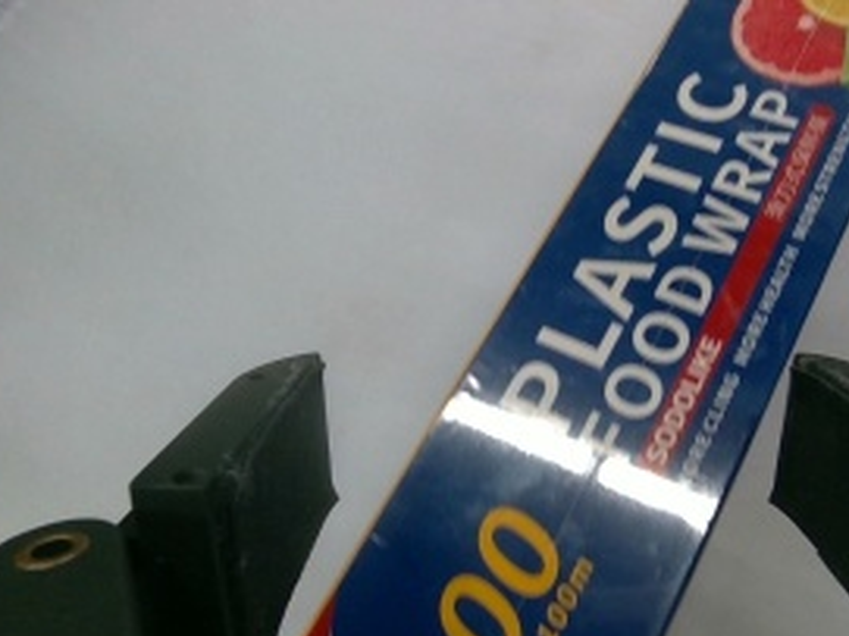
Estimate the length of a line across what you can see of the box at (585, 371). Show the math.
Real size ≈ 4.9 cm
Opposite edges: (499, 319), (738, 463)
Size in the image = √((738 - 499)² + (463 - 319)²) = 279 px
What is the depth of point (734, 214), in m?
0.127
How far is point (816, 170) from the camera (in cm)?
12.8
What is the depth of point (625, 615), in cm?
10.4
